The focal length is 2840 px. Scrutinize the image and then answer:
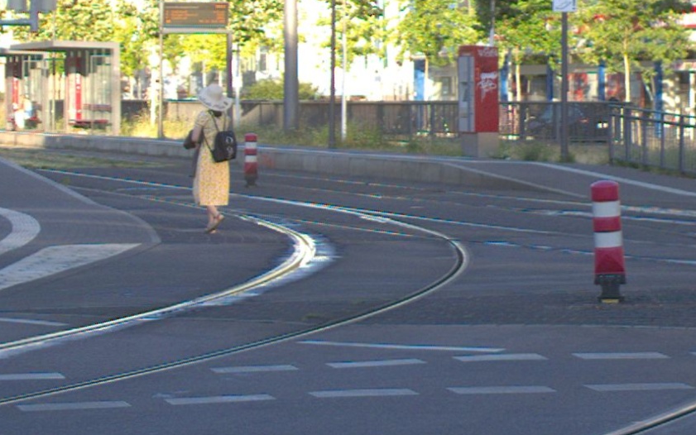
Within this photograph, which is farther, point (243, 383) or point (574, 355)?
point (574, 355)

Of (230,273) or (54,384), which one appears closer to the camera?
(54,384)

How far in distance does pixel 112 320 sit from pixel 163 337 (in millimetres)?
1343

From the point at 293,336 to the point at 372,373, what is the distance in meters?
2.37

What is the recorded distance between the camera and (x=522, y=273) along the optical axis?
22.4 meters

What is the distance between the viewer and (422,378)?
47.9 feet

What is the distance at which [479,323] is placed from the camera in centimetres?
1789

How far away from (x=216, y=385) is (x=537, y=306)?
5.03 m

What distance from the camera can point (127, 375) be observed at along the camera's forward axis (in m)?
15.1

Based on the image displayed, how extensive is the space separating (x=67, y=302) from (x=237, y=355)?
4.10 metres

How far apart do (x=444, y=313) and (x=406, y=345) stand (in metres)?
2.24

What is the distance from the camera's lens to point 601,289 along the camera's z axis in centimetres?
2062

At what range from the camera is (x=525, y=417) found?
12999 mm

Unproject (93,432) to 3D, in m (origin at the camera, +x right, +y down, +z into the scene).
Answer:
(-1.12, 0.94, 12.51)

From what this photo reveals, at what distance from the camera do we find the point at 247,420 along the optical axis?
42.0 feet

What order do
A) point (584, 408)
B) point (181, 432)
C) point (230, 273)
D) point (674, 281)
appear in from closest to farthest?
point (181, 432), point (584, 408), point (674, 281), point (230, 273)

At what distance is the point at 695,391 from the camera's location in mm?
13962

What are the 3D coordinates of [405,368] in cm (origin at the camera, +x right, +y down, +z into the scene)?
(31, 80, 1512)

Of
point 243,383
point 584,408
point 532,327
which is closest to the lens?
point 584,408

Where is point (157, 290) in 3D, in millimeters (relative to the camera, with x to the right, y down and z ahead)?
(-1390, 532, 20747)

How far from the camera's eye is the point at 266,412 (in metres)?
13.2

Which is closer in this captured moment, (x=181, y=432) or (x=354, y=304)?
(x=181, y=432)

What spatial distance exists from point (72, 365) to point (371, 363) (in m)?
1.64
